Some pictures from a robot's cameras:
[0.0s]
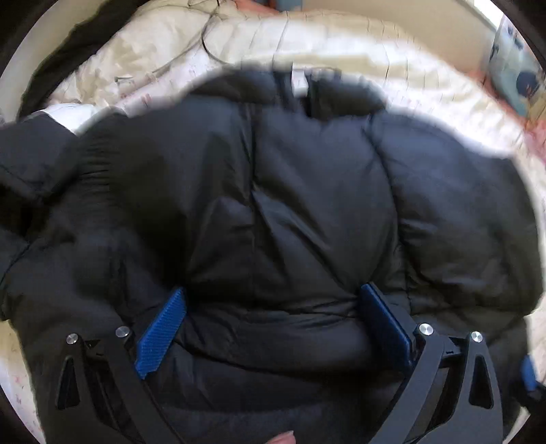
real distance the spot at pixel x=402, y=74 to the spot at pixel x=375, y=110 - 271 millimeters.
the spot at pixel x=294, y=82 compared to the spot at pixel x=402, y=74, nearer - The spot at pixel x=294, y=82.
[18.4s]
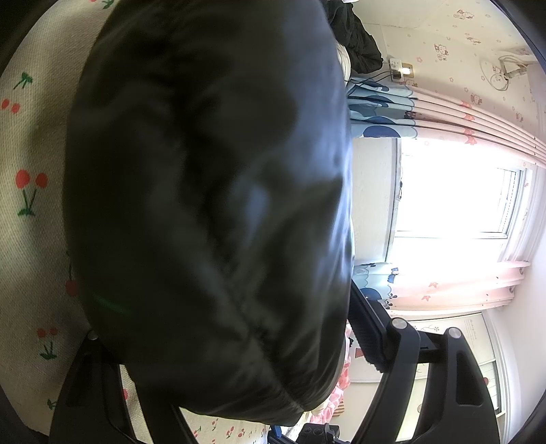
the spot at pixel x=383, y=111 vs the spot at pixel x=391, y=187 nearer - The spot at pixel x=383, y=111.
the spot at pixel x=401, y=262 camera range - 1407 millimeters.
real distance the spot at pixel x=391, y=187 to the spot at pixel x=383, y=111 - 495 millimeters.
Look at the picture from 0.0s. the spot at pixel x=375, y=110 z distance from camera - 179 millimeters.
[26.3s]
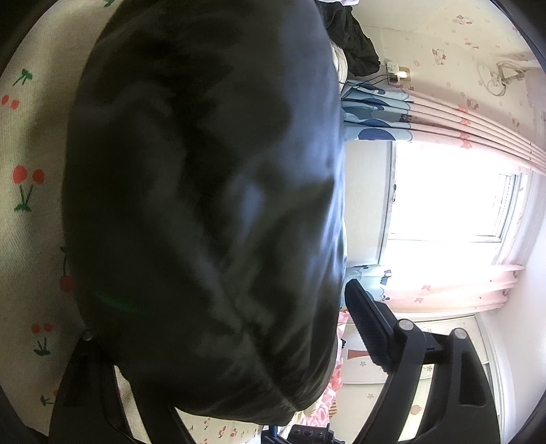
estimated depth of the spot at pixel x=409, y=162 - 1133 millimeters.
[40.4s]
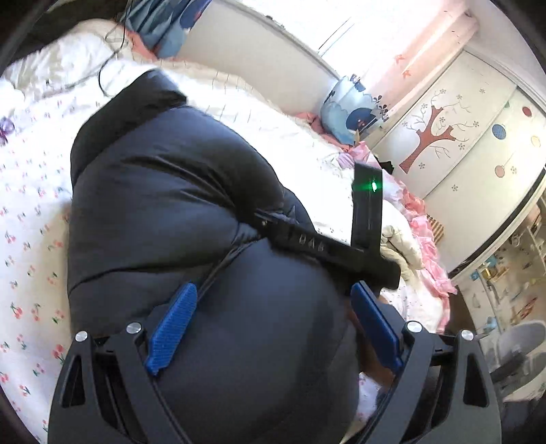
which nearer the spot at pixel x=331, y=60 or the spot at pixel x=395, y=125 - The spot at pixel x=331, y=60.
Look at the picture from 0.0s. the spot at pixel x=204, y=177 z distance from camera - 137 millimeters.
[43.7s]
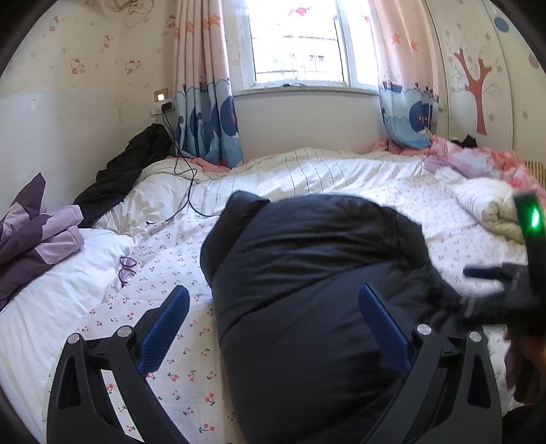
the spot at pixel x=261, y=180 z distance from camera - 826 millimeters.
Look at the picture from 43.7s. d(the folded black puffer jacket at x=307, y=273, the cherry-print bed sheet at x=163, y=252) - 465 millimeters.
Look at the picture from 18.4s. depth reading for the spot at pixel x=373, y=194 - 1223 millimeters.
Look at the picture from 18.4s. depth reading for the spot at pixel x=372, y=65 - 727 millimeters.
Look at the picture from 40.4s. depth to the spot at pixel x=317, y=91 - 1102 millimeters.
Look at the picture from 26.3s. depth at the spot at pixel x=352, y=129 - 945 millimeters.
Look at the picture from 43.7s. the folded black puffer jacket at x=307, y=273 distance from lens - 176 millimeters.
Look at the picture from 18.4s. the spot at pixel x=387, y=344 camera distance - 68 millimeters.
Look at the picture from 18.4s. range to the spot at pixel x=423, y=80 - 741 millimeters.
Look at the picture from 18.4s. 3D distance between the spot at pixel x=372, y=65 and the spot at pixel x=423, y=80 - 378 millimeters.
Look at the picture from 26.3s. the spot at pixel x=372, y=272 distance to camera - 1410 millimeters.
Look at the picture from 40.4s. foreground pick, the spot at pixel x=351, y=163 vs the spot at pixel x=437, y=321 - The spot at pixel x=437, y=321.
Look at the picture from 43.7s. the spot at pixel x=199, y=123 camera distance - 942 millimeters.
